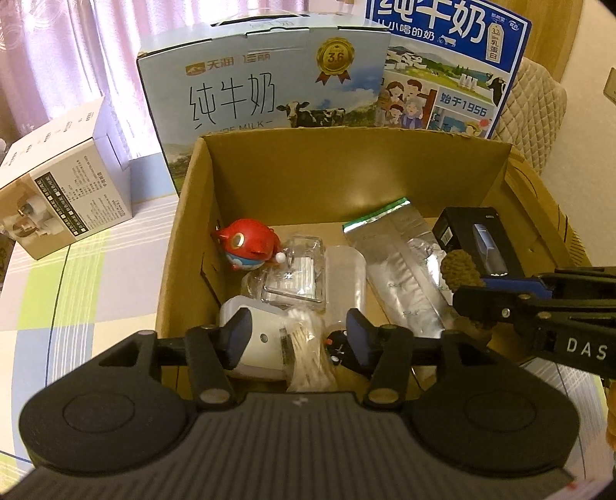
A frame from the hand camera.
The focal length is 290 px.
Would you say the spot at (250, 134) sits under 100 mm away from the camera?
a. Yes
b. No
b
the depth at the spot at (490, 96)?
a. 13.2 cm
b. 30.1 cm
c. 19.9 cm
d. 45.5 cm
b
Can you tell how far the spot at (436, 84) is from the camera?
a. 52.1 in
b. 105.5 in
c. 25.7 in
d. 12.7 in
d
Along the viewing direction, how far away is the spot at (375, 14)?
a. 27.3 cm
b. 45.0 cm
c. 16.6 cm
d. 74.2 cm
a
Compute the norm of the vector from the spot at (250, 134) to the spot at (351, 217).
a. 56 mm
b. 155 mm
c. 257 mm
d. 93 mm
b
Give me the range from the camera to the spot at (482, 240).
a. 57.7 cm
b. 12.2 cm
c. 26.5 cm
c
